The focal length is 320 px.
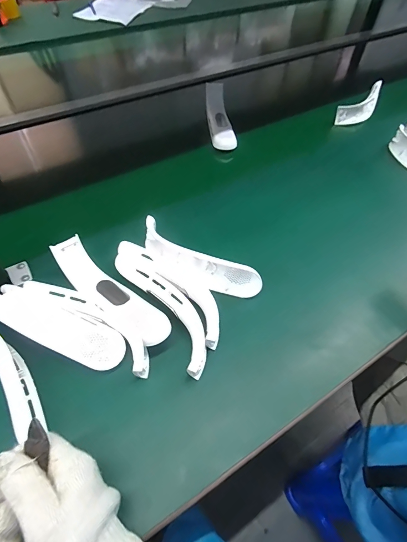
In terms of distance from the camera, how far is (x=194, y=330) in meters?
0.392

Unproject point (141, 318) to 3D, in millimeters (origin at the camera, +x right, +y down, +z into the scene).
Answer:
(-77, 59, 401)

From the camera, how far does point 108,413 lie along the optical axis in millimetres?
364

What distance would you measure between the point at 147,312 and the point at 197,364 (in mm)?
93

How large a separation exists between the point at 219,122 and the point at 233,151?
0.102 m

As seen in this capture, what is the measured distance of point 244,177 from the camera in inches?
25.74

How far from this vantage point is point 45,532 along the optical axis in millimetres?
232

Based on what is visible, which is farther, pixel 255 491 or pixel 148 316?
pixel 255 491

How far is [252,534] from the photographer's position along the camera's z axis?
2.918 feet

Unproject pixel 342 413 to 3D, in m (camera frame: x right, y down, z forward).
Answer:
(0.477, 0.489, 1.107)

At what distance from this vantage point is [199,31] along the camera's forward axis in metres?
1.826

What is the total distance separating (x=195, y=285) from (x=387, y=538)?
22.34 inches

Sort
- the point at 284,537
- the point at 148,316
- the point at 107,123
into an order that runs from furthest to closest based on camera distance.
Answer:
the point at 107,123
the point at 284,537
the point at 148,316

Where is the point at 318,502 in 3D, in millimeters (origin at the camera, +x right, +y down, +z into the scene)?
(281, 570, 791)

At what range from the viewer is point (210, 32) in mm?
1835

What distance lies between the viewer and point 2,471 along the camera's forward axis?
248 millimetres

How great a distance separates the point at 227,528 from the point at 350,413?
0.530 m

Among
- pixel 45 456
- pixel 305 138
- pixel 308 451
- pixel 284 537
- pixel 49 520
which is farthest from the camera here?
pixel 308 451

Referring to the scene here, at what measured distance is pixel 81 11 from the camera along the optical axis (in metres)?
1.186

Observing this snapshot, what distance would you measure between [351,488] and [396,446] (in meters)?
0.148

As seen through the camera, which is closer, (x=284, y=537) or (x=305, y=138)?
(x=305, y=138)

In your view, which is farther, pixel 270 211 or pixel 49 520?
pixel 270 211

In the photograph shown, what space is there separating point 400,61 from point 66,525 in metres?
2.762
